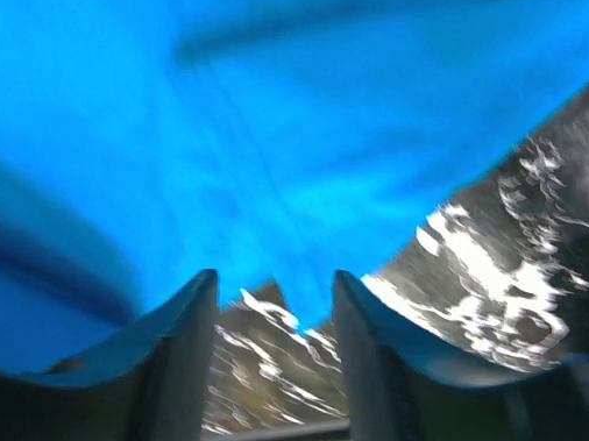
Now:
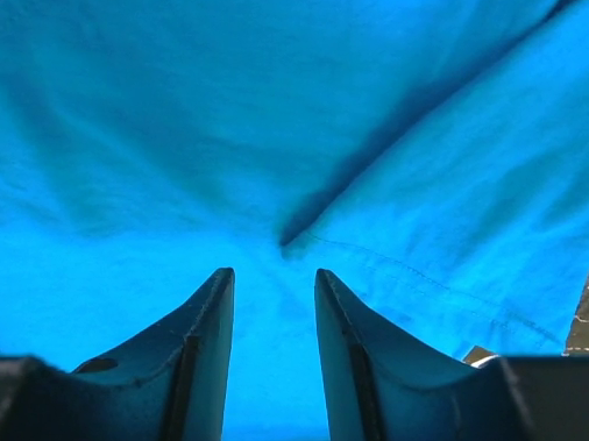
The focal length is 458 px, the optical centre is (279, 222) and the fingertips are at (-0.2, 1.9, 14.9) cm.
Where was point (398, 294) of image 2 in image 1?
[239, 176]
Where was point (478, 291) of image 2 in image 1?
[301, 221]
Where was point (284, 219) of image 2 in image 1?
[193, 37]
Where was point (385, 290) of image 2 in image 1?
[231, 166]
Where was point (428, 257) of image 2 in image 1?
[280, 160]
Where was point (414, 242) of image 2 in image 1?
[276, 135]
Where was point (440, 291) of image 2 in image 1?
[273, 198]
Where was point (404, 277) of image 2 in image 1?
[253, 163]
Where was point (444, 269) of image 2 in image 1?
[287, 180]
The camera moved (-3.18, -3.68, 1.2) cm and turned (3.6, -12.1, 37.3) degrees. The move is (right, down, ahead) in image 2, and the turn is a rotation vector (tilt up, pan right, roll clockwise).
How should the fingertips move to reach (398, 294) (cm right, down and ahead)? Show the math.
Same point in image 1: (239, 176)
Lens distortion: small
Corrected for the turn = (239, 176) rotated by (-3.6, 12.1, -37.3) degrees = (319, 206)
Shift in y = 206 − 294 = -88 px
Pixels from centre = 206 − 222 = -16 px
Depth = (focal length × move down − pixels from centre × move ahead) / shift = (458 × (-3.68) − (-16) × 1.2) / (-88) = (-1685.44 − (-19.2)) / (-88) = -1666.24 / (-88) = 18.9 cm
Right of the camera = (x − centre x) × depth / focal length = (398 − 279) × 18.9 / 458 = 4.9 cm
Down from the camera = (y − centre y) × depth / focal length = (294 − 222) × 18.9 / 458 = 3.0 cm
Offset = (right, down, depth) − fingertips = (4.9, 3.0, 18.9) − (-0.2, 1.9, 14.9) = (5.1, 1.1, 4.0) cm
Between the fingers? no
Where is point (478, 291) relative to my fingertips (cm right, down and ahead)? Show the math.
Same point in image 1: (301, 221)
Lens distortion: small
Corrected for the turn = (301, 221) rotated by (-3.6, 12.1, -37.3) degrees = (397, 204)
Shift in y = 204 − 291 = -87 px
Pixels from centre = 204 − 222 = -18 px
Depth = (focal length × move down − pixels from centre × move ahead) / shift = (458 × (-3.68) − (-18) × 1.2) / (-87) = (-1685.44 − (-21.6)) / (-87) = -1663.84 / (-87) = 19.1 cm
Right of the camera = (x − centre x) × depth / focal length = (478 − 279) × 19.1 / 458 = 8.3 cm
Down from the camera = (y − centre y) × depth / focal length = (291 − 222) × 19.1 / 458 = 2.9 cm
Offset = (right, down, depth) − fingertips = (8.3, 2.9, 19.1) − (-0.2, 1.9, 14.9) = (8.5, 1.0, 4.2) cm
Between the fingers? no
